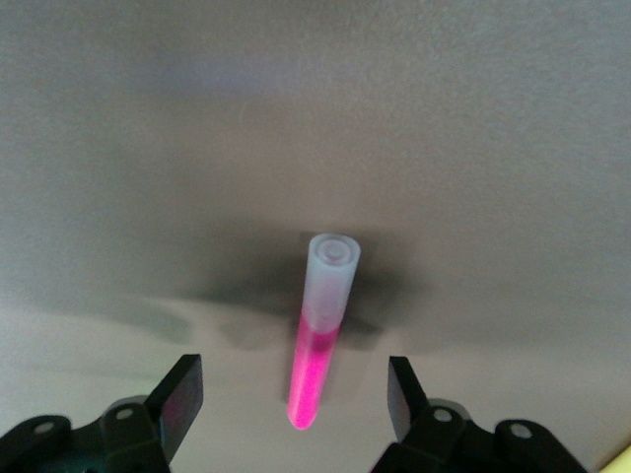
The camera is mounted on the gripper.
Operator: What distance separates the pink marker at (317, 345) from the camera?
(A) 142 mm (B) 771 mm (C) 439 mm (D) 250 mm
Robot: A
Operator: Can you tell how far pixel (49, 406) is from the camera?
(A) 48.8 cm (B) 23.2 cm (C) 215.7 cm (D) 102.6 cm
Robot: B
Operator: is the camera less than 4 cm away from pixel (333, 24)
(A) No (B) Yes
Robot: A
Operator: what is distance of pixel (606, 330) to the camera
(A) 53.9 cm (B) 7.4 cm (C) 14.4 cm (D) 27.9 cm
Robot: C
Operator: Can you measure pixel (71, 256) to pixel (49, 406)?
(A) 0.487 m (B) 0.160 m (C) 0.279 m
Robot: B
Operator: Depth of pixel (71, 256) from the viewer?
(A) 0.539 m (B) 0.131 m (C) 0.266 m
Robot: B
